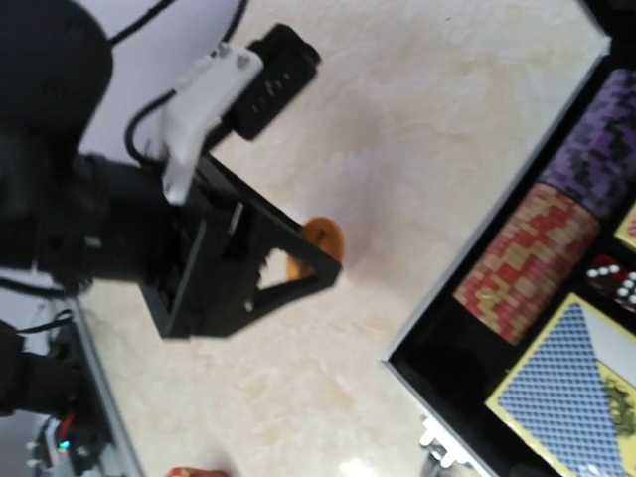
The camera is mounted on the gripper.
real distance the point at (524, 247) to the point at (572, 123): 7.3 centimeters
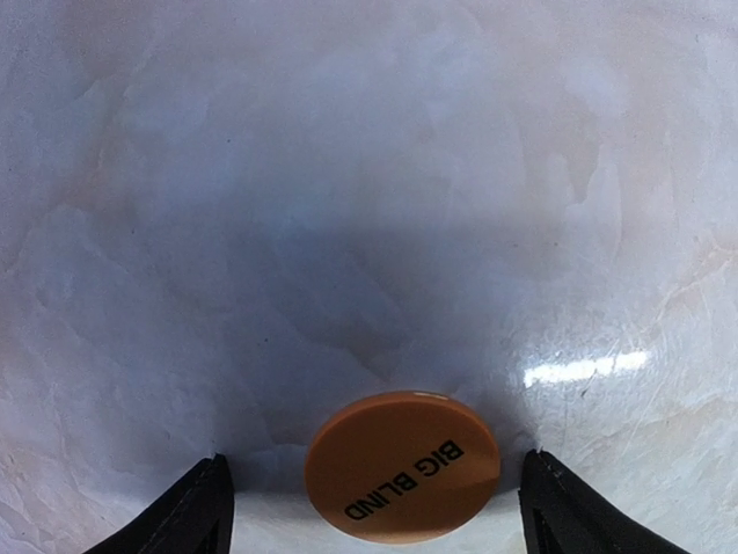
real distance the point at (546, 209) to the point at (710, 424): 9.7 centimeters
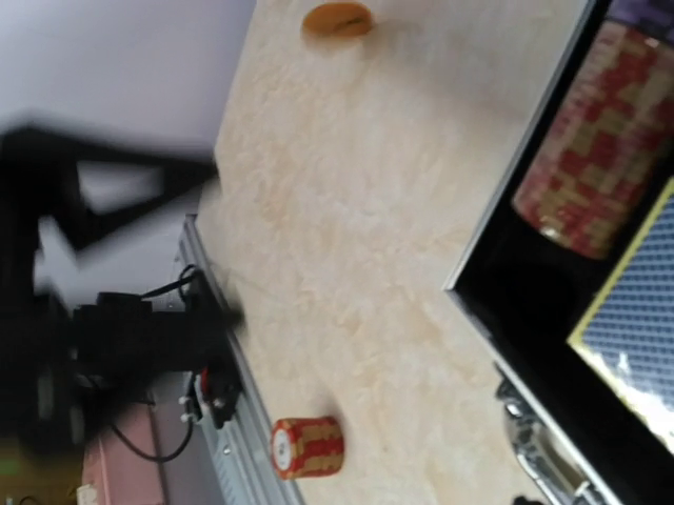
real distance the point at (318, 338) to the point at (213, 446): 25.7 centimeters
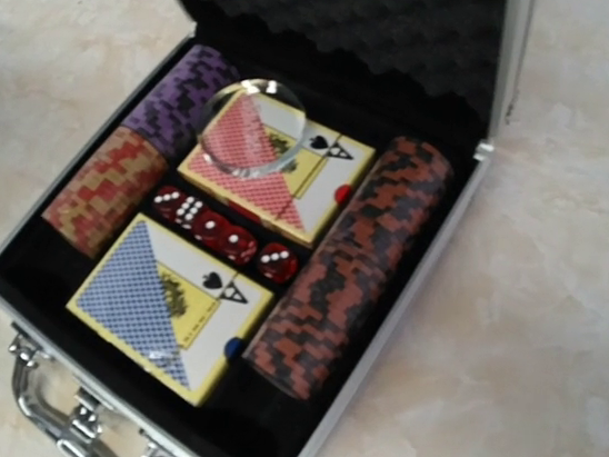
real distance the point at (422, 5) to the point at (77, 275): 22.3 centimeters
